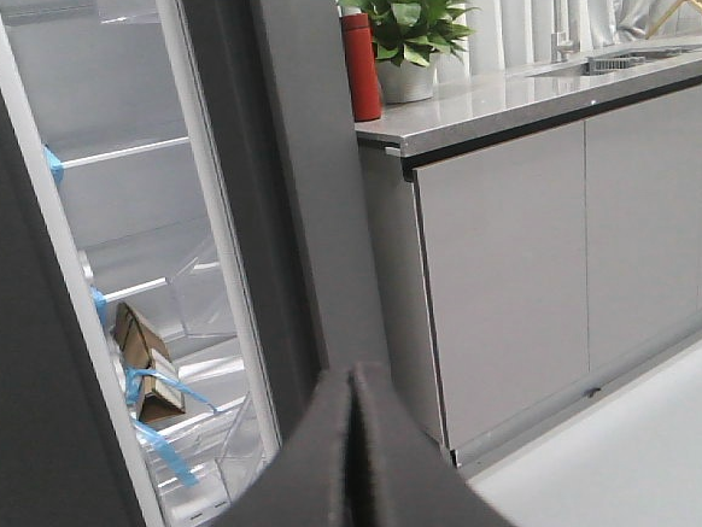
Measured from the camera, the spot at (504, 304) is 143.3 cm away.
The depth of the spot at (415, 214) exceeds that of the spot at (419, 503) by 114.9 cm.
The spot at (419, 503) and the spot at (422, 454) sit about 1.2 cm from each other.
Along the camera's viewing axis, the spot at (474, 249) is 134.3 cm out.
The spot at (401, 503) sits 7.0 cm from the camera.
The spot at (358, 431) has a depth from the camera of 9.1 cm.
The camera is separated from the spot at (422, 454) by 8.2 cm.
The distance separating the spot at (474, 249) and the spot at (415, 214) is roughly 20.3 cm.
